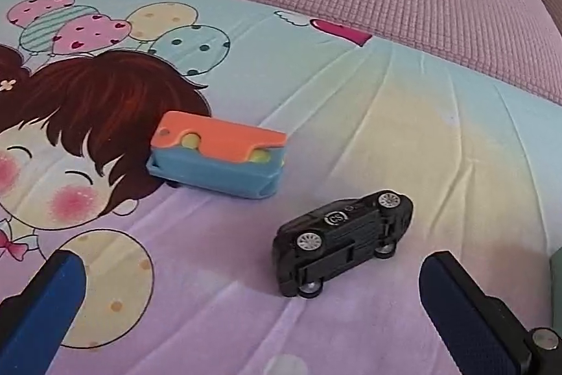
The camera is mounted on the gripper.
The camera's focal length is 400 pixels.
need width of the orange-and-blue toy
3.8 cm
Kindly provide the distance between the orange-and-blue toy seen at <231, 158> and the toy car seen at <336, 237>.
6.7 cm
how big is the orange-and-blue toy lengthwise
6.9 cm
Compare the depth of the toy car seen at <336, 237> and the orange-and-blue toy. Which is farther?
the orange-and-blue toy
